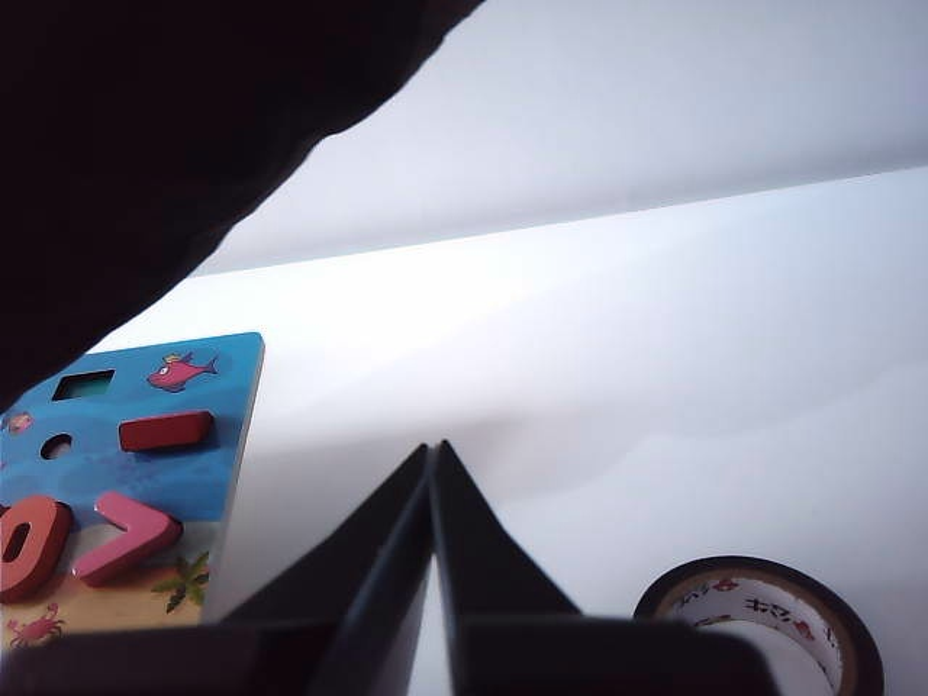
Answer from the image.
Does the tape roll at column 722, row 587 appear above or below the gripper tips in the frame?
below

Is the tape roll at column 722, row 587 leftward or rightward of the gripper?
right

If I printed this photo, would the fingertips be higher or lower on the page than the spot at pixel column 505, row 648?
higher

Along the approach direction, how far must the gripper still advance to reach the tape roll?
3.5 cm

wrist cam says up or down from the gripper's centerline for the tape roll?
down

